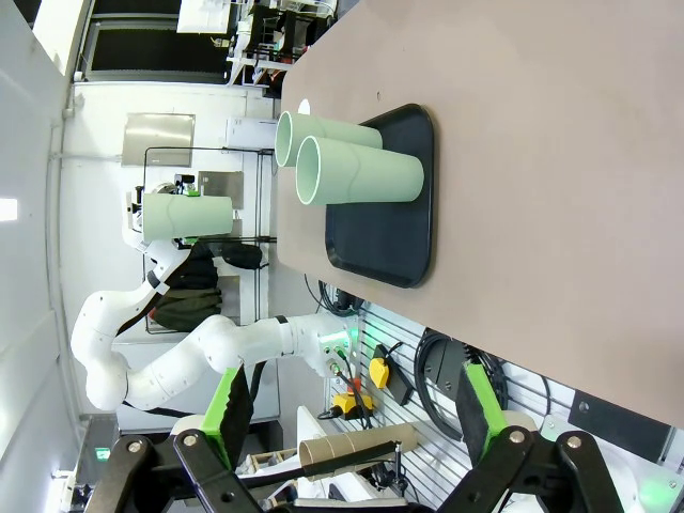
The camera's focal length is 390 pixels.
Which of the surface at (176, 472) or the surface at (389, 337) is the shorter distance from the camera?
The surface at (176, 472)
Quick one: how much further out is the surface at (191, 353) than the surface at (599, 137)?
Roughly 66.8 centimeters
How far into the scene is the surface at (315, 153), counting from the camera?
Roughly 49.1 centimeters
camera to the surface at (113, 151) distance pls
Roughly 366.6 centimeters
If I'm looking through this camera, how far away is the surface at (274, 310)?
Roughly 440.0 centimeters
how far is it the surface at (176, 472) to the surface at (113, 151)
Roughly 457.3 centimeters
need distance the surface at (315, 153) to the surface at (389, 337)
Roughly 51.8 centimeters
